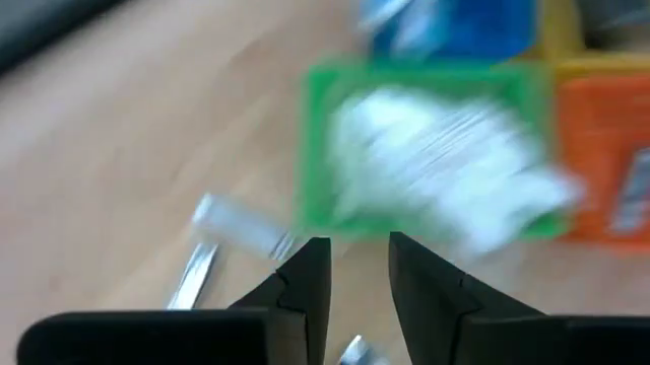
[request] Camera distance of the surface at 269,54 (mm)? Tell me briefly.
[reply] Looking through the camera, the surface at 269,54 is about 293 millimeters away.
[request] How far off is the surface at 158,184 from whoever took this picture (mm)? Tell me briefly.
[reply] In this image, the depth of the surface at 158,184 is roughly 257 millimeters.
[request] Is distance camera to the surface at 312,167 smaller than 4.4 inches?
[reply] nope
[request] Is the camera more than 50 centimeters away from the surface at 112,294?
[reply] nope
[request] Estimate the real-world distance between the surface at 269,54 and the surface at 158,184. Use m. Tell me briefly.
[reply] Measured in 3D, the distance from the surface at 269,54 to the surface at 158,184 is 0.146 meters.
